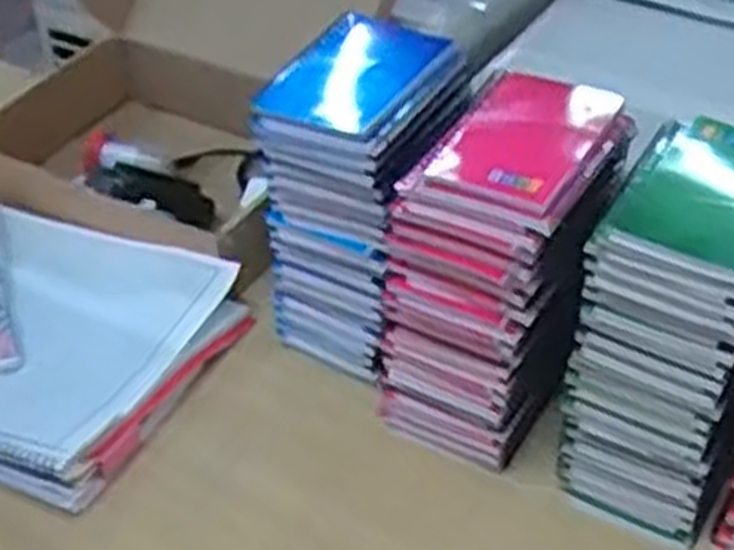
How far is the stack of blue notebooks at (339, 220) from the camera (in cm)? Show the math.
Edge pixels: (394, 20), (285, 343)
Actual size ≈ 23.4 cm
Size in the image = √((394 - 285)² + (343 - 20)²) = 341 px
Focal length ≈ 1150 px
Depth = focal length × actual size / size in the image = 1150 × 23.4 / 341 = 78.9 cm
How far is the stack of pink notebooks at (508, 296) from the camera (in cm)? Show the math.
Edge pixels: (540, 76), (430, 447)
Actual size ≈ 25.7 cm
Size in the image = √((540 - 430)² + (447 - 76)²) = 387 px
Depth = focal length × actual size / size in the image = 1150 × 25.7 / 387 = 76.4 cm
